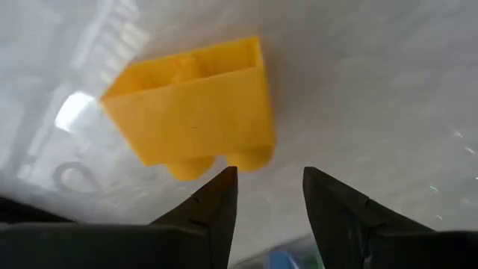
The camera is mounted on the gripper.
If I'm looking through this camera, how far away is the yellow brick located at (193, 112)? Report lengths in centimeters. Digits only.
9.1

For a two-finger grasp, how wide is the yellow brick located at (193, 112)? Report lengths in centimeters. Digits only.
6.1

